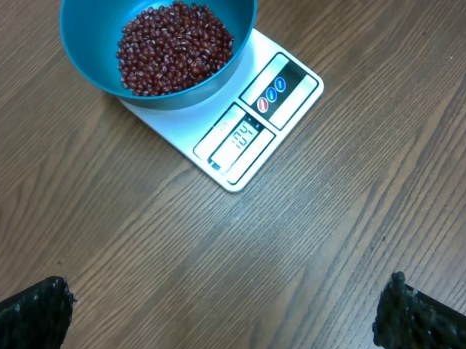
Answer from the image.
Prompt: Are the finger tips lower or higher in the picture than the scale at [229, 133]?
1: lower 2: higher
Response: 1

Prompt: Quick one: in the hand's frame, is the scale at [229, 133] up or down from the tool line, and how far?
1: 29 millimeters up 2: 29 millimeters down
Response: 2

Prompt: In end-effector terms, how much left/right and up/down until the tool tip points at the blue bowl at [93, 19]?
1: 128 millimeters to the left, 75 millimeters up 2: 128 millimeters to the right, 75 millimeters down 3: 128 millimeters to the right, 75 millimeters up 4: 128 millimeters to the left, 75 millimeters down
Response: 1

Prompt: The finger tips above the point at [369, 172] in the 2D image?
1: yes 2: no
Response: 2

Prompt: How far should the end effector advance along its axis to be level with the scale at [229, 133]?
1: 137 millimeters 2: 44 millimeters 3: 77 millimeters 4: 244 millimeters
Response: 4

